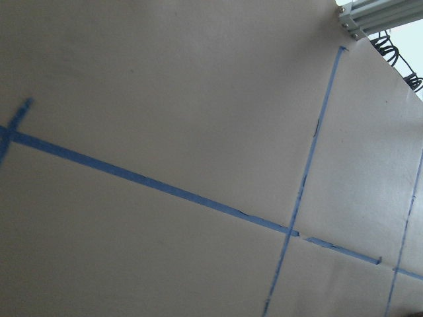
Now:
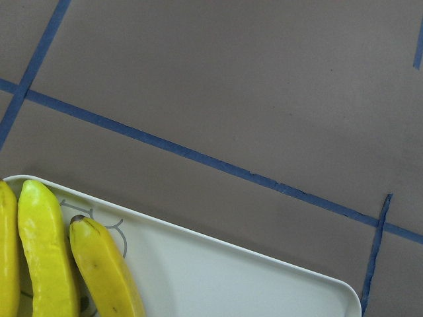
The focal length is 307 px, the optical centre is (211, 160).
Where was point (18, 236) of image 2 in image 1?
out of view
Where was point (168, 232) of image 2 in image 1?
out of view
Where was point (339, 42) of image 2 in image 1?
out of view
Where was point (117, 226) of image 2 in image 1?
out of view
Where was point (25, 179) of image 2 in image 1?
out of view
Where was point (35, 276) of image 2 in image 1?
out of view
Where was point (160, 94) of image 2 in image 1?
out of view
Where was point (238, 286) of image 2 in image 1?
out of view
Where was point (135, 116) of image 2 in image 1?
out of view
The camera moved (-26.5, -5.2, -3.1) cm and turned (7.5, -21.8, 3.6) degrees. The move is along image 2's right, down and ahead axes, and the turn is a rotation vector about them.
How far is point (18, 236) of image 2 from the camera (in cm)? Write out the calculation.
Same point in image 1: out of view, so can't triangulate
Depth by eye ≈ 24.8 cm
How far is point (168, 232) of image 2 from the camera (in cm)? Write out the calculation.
Same point in image 1: out of view, so can't triangulate
Depth by eye ≈ 29.8 cm
